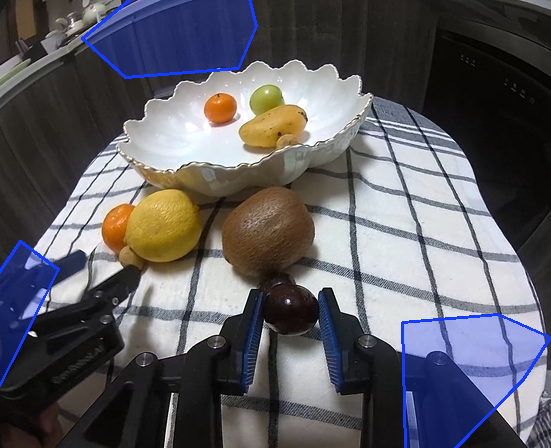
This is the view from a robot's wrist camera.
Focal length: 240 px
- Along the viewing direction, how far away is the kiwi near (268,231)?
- About 5.6in.
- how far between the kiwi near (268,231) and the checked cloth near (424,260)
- About 4.9in.
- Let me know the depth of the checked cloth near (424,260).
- About 6.4in.
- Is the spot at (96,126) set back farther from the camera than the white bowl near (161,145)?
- Yep.
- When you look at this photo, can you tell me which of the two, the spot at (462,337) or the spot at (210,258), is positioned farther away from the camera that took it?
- The spot at (210,258).
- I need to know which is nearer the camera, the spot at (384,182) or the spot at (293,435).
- The spot at (293,435).
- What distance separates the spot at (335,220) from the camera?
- About 7.8in.
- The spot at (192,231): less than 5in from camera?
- Nope.
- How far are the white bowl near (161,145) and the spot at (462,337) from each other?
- About 14.2in.
